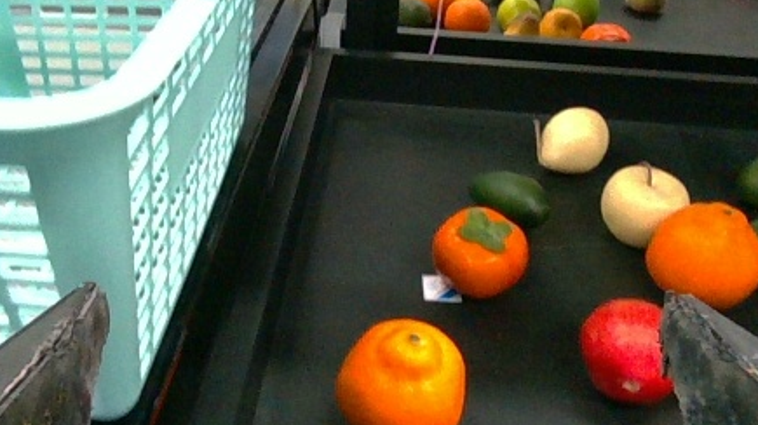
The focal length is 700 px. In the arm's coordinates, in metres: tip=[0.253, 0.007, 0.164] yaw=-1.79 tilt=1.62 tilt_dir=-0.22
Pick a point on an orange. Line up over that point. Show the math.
Orange: pixel (401, 389)
Spot straight below the gripper: below the image
Error right in the image ≈ 0.054 m
Error up in the image ≈ 0.268 m
Image right, in the arm's axes = (cos(yaw), sin(yaw)) = (cos(-1.79), sin(-1.79)) = (-0.217, -0.976)
Image up, in the arm's axes = (-sin(yaw), cos(yaw)) = (0.976, -0.217)
Move = error right · image right + error up · image up = 0.054 · (-0.217, -0.976) + 0.268 · (0.976, -0.217) = (0.250, -0.111) m
Goal = tip + move = (0.253, 0.007) + (0.250, -0.111) = (0.503, -0.104) m
Length of the move = √(0.250² + (-0.111)²) = 0.274 m
Lined up before the move (within 0.02 m)? 0.274 ≥ 0.02, so no
